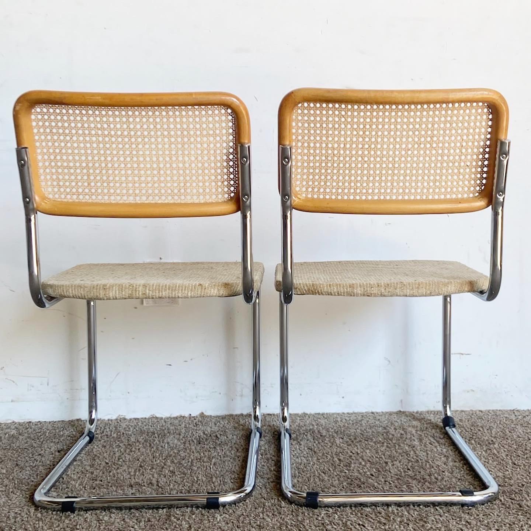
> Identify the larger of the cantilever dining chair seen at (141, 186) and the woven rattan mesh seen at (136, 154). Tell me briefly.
The cantilever dining chair.
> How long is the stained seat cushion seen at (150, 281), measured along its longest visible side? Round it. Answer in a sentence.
It measures roughly 0.4 metres.
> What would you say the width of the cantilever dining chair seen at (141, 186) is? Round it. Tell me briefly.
0.4 metres or so.
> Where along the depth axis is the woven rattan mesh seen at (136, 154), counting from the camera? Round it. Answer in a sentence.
The woven rattan mesh seen at (136, 154) sits about 1.4 metres away.
